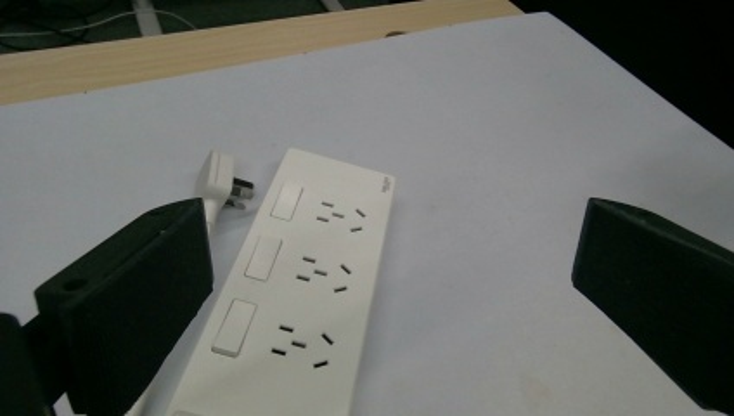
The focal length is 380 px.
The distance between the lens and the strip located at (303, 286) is twenty-two centimetres.
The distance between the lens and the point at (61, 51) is thirty-five centimetres.
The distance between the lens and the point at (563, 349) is twenty-six centimetres.
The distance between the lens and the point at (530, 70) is forty-five centimetres.
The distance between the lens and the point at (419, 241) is twenty-eight centimetres.
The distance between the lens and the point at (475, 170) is thirty-four centimetres.
